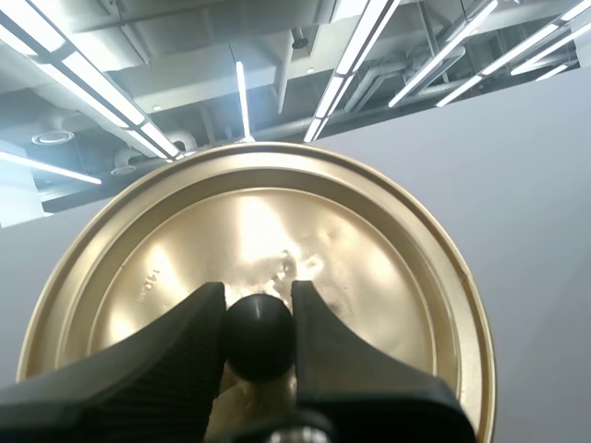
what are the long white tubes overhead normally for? lighting the room
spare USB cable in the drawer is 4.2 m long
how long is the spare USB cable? The spare USB cable is 4.2 m long.
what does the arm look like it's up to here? gripping a lid by its knob
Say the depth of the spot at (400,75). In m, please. 4.41 metres.
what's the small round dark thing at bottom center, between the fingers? a black knob
